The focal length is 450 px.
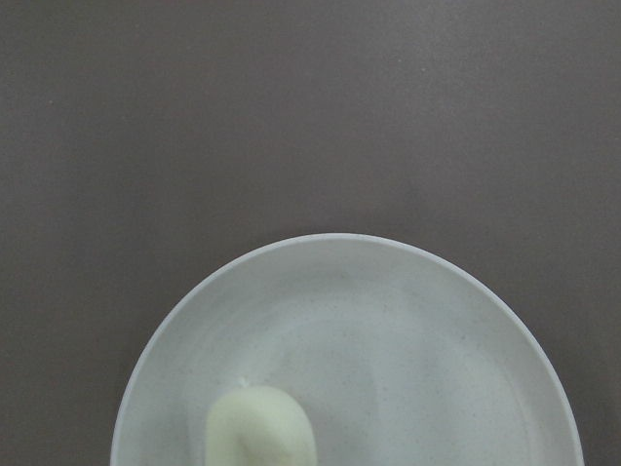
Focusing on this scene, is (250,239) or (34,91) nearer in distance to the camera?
(250,239)

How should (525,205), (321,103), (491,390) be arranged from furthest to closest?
(321,103)
(525,205)
(491,390)

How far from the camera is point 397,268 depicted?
0.214 m

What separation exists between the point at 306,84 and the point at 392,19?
0.065 meters

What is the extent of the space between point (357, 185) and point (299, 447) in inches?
5.31

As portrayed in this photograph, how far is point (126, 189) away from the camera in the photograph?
0.257 m

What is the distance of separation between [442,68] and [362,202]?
0.092 m

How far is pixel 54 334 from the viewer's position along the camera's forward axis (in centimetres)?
24.1

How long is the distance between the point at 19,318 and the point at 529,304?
0.268 meters

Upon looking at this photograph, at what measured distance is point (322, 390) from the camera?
0.219 meters

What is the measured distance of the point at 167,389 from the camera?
8.40 inches

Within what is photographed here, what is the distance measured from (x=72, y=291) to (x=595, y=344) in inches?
10.60

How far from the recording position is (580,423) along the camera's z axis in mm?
209

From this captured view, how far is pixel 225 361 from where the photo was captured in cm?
22.4

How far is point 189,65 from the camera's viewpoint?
0.272m

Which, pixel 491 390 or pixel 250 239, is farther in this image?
pixel 250 239

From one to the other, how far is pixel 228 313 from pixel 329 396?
0.063 m

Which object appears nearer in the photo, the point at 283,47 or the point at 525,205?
the point at 525,205

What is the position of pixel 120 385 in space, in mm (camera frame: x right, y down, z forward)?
(-98, 78, 232)

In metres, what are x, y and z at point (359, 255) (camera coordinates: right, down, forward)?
(0.023, 0.011, 0.215)

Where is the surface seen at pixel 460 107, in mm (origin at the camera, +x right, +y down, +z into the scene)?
(84, -70, 251)

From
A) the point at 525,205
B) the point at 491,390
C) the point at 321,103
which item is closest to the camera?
the point at 491,390

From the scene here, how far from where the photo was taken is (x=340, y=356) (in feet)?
0.727
